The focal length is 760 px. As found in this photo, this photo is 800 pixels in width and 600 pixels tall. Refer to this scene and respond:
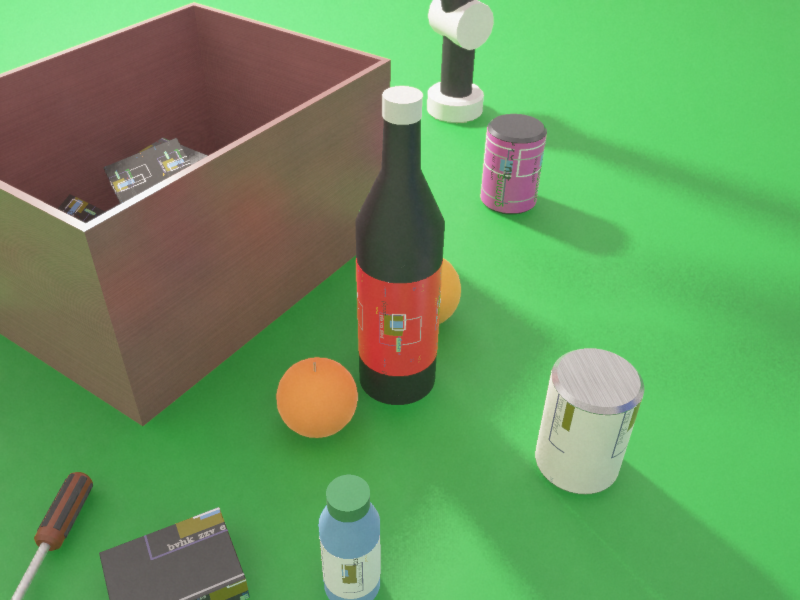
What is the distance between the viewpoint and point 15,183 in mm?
835

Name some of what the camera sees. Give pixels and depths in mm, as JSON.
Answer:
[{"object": "bottle", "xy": [350, 541], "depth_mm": 525}, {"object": "can", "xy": [588, 420], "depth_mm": 598}]

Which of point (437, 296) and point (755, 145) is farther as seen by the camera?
point (755, 145)

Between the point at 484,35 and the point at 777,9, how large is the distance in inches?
33.93

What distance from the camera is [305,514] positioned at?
0.641m

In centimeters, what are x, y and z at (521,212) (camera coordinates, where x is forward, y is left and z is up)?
(99.1, -15.8, 11.3)

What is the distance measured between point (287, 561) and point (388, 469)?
12.1 cm

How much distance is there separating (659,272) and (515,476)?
362 mm

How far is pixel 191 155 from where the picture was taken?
909 mm

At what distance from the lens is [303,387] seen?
0.666 metres

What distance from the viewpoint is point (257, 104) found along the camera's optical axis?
976mm

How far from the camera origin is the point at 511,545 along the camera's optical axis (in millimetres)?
622

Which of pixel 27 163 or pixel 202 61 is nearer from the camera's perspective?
pixel 27 163

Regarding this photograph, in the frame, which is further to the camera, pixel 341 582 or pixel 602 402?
pixel 602 402

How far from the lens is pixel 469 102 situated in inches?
46.13

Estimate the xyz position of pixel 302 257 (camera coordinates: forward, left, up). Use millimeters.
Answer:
(828, 106, 46)

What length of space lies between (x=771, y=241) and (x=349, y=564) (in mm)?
703

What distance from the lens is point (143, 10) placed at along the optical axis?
1.549 m
